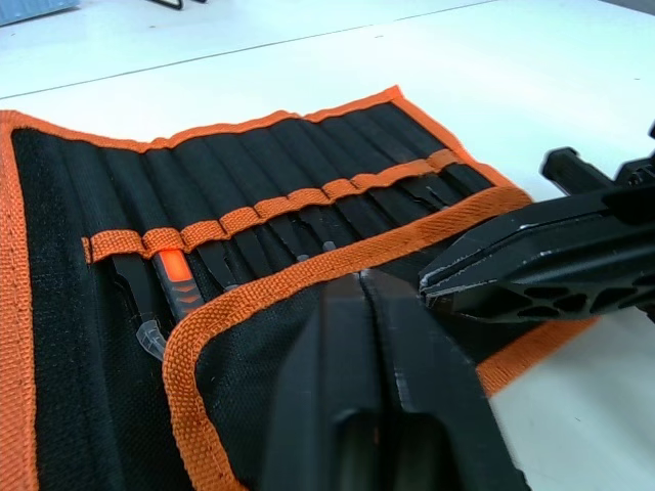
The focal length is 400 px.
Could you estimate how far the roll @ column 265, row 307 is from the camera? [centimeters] 12.2 cm or so.
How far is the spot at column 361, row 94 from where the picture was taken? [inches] The spot at column 361, row 94 sits about 9.9 in away.
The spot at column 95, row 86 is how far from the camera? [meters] Roughly 0.236 m.
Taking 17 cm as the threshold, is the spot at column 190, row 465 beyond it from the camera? no
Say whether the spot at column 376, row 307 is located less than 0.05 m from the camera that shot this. no
